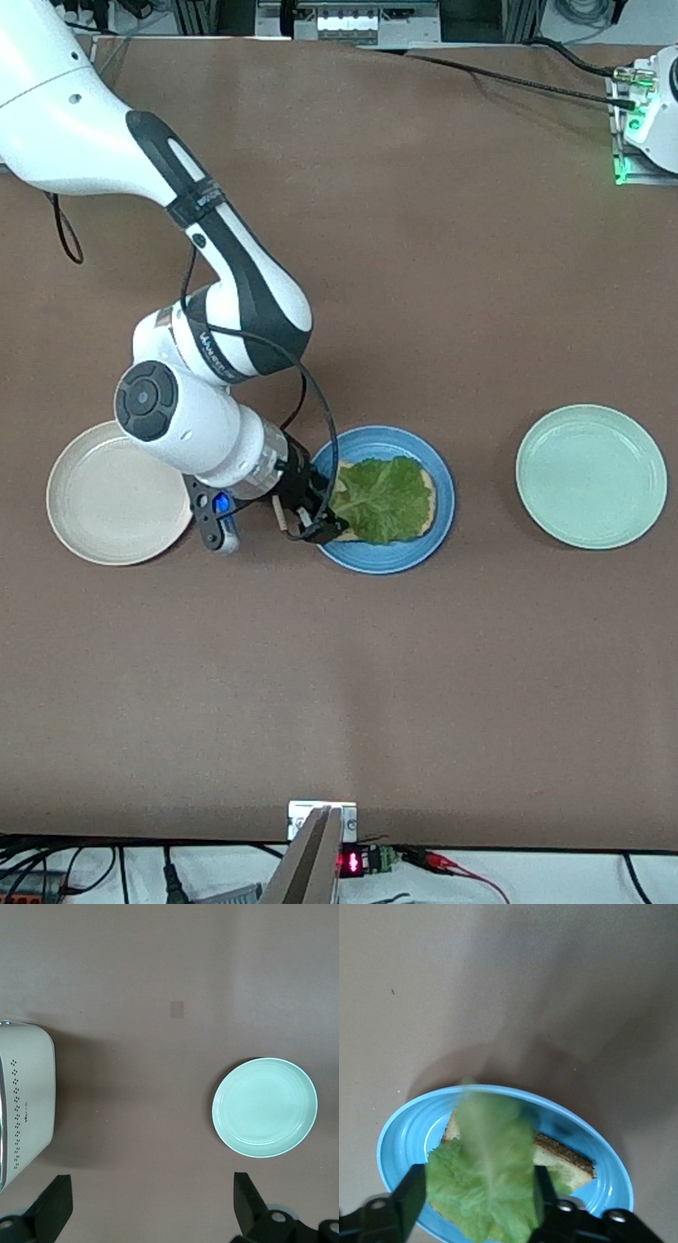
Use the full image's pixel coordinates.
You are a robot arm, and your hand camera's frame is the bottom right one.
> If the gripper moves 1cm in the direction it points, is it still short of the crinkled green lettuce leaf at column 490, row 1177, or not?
Yes
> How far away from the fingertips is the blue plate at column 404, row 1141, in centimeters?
My estimate: 8.8cm.
